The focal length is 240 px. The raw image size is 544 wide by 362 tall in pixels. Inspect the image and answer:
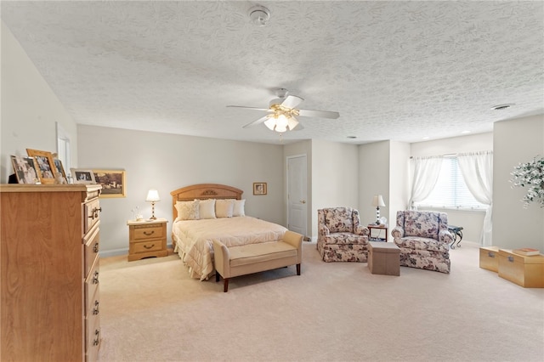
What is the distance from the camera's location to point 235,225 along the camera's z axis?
474 centimetres

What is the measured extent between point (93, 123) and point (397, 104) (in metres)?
5.22

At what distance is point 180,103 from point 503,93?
415cm

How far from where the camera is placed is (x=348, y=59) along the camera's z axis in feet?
7.14

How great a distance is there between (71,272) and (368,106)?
3.72 m

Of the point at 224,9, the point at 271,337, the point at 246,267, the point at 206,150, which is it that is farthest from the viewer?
the point at 206,150

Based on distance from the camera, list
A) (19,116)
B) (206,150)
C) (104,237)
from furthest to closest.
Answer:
(206,150) → (104,237) → (19,116)

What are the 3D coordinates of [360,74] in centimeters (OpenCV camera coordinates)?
(91, -109, 249)

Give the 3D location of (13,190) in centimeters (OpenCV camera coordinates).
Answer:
(-138, 5, 130)

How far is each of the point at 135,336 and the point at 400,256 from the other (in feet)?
13.7

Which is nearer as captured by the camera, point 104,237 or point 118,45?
point 118,45

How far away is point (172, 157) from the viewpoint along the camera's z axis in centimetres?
554

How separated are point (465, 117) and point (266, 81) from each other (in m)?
3.66

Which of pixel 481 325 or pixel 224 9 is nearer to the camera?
pixel 224 9

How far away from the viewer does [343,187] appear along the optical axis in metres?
6.79

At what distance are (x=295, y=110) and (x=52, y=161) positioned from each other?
91.3 inches

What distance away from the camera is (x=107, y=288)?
3457mm

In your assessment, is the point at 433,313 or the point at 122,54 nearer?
the point at 122,54

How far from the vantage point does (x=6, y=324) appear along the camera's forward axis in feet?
4.30

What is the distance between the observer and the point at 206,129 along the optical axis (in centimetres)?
506

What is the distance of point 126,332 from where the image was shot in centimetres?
245

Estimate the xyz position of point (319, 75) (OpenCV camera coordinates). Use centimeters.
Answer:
(48, -108, 249)

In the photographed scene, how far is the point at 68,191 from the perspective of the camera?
4.61 ft
